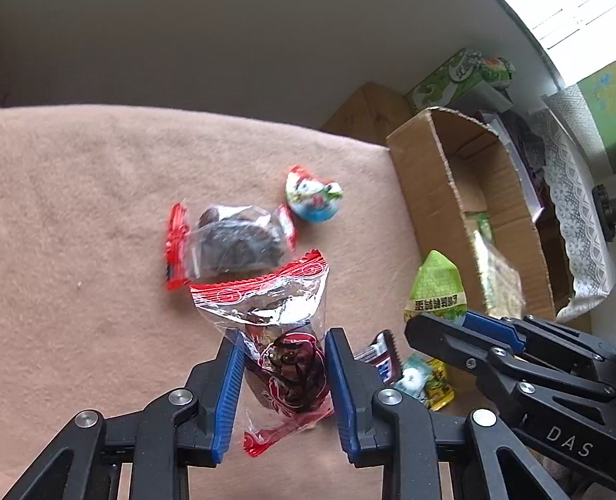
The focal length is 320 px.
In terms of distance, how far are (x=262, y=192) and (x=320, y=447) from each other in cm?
18.0

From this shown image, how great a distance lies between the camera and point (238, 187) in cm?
20.7

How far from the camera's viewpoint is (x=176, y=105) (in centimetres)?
72.0

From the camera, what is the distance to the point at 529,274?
12.49 inches

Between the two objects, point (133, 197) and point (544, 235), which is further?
point (544, 235)

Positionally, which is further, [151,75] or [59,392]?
[151,75]

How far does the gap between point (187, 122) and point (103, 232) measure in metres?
0.097

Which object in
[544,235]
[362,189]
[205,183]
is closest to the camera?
[205,183]

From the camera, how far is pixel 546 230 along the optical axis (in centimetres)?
113.2

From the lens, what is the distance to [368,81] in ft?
2.492

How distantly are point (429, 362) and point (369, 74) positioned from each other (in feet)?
2.427

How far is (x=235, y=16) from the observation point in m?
0.495

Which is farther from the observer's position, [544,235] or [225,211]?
[544,235]

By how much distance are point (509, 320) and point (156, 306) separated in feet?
0.661

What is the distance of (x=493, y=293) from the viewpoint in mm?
266

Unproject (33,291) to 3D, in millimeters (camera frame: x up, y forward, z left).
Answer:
(-22, 126, 150)

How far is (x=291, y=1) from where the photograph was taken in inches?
18.98

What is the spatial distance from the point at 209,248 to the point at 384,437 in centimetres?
12.9

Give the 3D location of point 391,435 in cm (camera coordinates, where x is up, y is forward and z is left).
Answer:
(-4.6, 6.7, -2.2)

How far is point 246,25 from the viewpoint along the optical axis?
20.61 inches

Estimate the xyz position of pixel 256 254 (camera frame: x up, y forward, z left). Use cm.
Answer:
(-0.3, 17.1, 2.8)

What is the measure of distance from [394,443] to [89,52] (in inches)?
30.55

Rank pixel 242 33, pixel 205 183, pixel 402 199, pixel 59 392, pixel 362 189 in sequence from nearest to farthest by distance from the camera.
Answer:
pixel 59 392 < pixel 205 183 < pixel 362 189 < pixel 402 199 < pixel 242 33
